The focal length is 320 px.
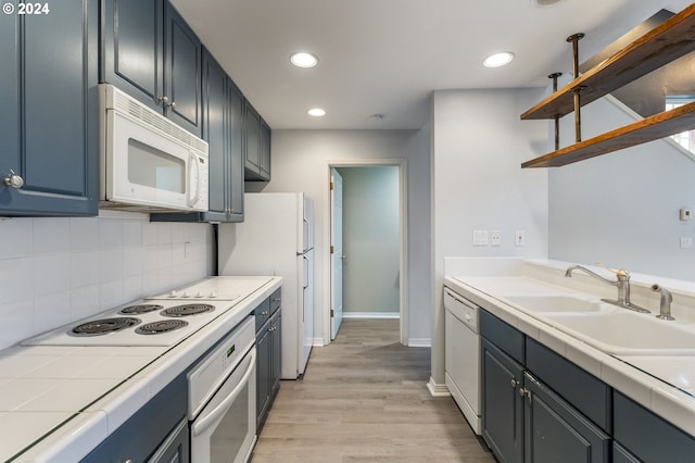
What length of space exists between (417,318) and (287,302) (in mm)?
1526

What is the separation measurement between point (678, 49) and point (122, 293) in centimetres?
276

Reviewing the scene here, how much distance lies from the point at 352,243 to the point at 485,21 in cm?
328

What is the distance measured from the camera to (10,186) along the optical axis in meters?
0.79

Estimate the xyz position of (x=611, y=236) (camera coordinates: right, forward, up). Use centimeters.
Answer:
(245, 294, -5)

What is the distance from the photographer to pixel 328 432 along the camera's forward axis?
2.05 m

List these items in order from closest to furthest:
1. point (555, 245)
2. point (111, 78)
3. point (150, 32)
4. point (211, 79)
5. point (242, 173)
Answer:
point (111, 78)
point (150, 32)
point (211, 79)
point (242, 173)
point (555, 245)

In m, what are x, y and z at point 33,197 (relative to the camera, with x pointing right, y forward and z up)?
(-0.84, 0.85, 0.09)

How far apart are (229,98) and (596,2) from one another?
2.20 m

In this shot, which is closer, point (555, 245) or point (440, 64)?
point (440, 64)

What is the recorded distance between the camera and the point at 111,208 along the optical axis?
4.66ft

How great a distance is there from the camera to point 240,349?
159 centimetres

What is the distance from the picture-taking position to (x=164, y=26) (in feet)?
4.84

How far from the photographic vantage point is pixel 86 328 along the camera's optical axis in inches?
49.1

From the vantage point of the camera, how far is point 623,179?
9.55ft

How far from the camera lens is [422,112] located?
2975mm

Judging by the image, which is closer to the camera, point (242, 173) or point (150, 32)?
point (150, 32)

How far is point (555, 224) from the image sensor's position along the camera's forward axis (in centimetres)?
299

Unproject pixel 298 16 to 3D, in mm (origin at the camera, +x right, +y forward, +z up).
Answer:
(-252, 1617, 1095)

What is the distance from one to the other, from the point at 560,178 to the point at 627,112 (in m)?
0.74

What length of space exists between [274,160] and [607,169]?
325cm

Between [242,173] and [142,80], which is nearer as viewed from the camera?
[142,80]

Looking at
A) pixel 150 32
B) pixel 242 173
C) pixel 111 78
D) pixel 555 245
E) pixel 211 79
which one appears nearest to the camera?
pixel 111 78
